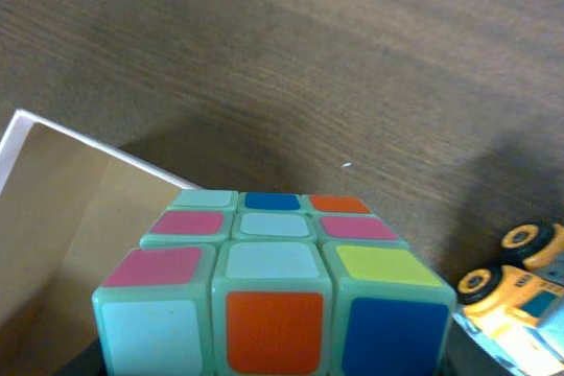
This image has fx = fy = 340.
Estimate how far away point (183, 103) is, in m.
0.269
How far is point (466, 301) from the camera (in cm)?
22.1
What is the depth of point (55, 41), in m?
0.282
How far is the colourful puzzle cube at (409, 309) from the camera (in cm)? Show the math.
Physical span ≈ 2.0 cm
Edge pixels: (334, 308), (452, 310)
Span in the image = √((452 - 334)² + (310 - 308)²) = 118 px
Depth = focal length × physical span / span in the image = 340 × 2.0 / 118 = 5.8 cm
